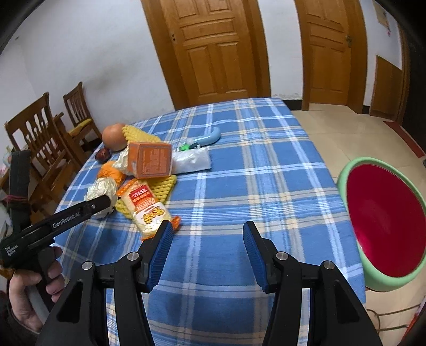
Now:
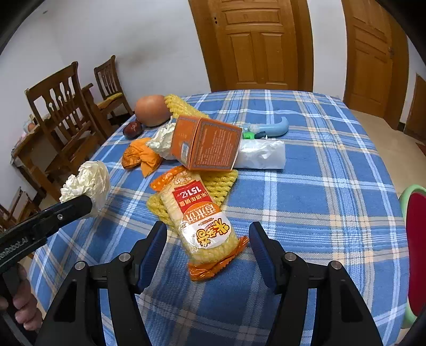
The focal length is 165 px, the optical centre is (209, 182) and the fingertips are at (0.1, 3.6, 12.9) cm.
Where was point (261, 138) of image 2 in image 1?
[193, 148]
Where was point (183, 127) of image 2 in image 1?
[132, 150]
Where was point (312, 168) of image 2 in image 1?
[237, 163]
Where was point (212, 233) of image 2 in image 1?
[153, 215]
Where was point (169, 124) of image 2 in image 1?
[126, 149]
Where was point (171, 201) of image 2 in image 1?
[128, 200]
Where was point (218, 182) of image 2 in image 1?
[162, 185]
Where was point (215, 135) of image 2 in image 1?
[151, 153]
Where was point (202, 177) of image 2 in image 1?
[149, 183]
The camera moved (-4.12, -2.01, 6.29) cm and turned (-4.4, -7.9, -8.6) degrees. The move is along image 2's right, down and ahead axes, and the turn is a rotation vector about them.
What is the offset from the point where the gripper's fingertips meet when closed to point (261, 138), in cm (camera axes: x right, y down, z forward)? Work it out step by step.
Match in image 1: (193, 148)
Lens distortion: too large to triangulate
Estimated depth ≈ 18.6 cm
Right of the camera ≈ 6.3 cm
Down from the camera ≈ -5.3 cm
Offset = (right, down, depth) - fingertips = (6.3, -5.3, 18.6) - (0.1, 3.6, 12.9) = (6.2, -8.9, 5.7) cm
Would closing now pinch that exact spot? no
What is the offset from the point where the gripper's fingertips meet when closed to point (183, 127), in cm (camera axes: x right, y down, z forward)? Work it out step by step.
Match in image 1: (132, 150)
Lens distortion: too large to triangulate
Estimated depth ≈ 13.7 cm
Right of the camera ≈ -2.3 cm
Down from the camera ≈ -4.8 cm
Offset = (right, down, depth) - fingertips = (-2.3, -4.8, 13.7) - (0.1, 3.6, 12.9) = (-2.4, -8.4, 0.8) cm
Would closing now pinch that exact spot? no
